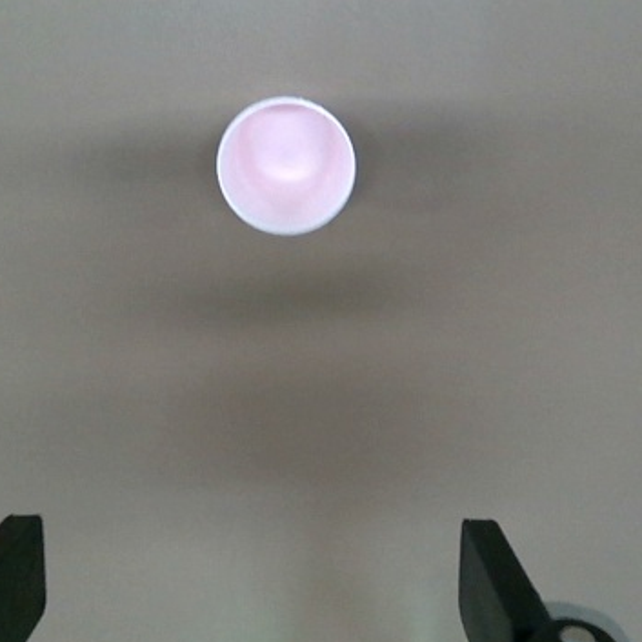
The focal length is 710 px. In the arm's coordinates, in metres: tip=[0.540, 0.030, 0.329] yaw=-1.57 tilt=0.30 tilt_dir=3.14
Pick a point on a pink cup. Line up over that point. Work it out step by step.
Pink cup: pixel (284, 151)
Where the gripper would land: (282, 194)
Gap right in the picture ~ 0.001 m
Gap up in the picture ~ 0.023 m
Picture right, in the arm's axes = (cos(yaw), sin(yaw)) = (cos(-1.57), sin(-1.57)) = (0.001, -1.000)
Picture up, in the arm's axes = (-sin(yaw), cos(yaw)) = (1.000, 0.001)
Move = gap right * picture right + gap up * picture up = 0.001 * (0.001, -1.000) + 0.023 * (1.000, 0.001) = (0.023, -0.001) m
Target = tip + move = (0.540, 0.030) + (0.023, -0.001) = (0.563, 0.029) m
Length of the move = sqrt(0.023**2 + (-0.001)**2) = 0.023 m
Lined up already (within 0.02 m)? 0.023 >= 0.02, so no
